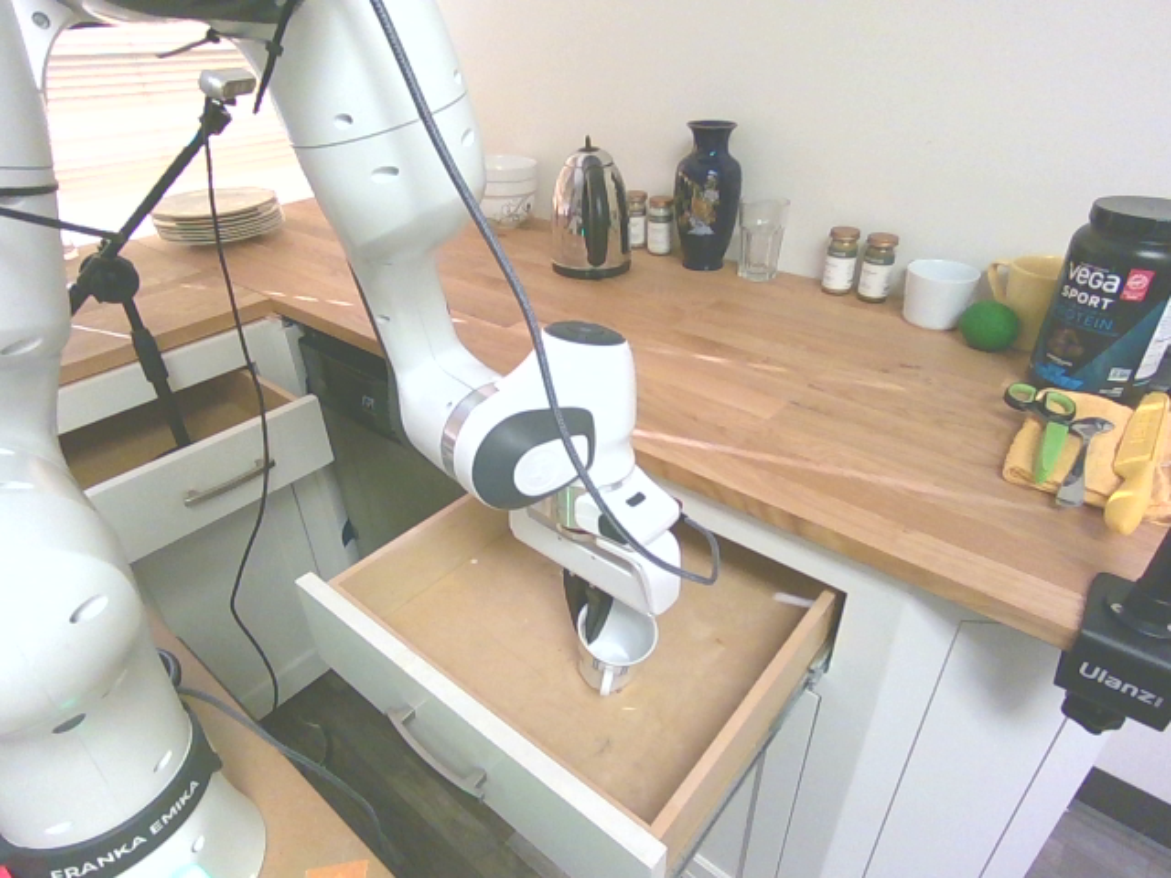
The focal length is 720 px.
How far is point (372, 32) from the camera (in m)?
0.36
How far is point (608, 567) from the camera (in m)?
0.67
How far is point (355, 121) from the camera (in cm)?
37.8
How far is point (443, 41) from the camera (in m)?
0.39
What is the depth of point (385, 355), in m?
0.59
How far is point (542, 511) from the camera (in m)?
0.71
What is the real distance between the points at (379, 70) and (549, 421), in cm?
26.2
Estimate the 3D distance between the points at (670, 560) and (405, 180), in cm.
38.7
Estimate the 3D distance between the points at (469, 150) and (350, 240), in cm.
9.6
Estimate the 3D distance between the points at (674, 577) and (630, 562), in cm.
4.1
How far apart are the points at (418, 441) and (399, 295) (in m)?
0.12
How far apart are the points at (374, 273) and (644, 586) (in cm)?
34.8
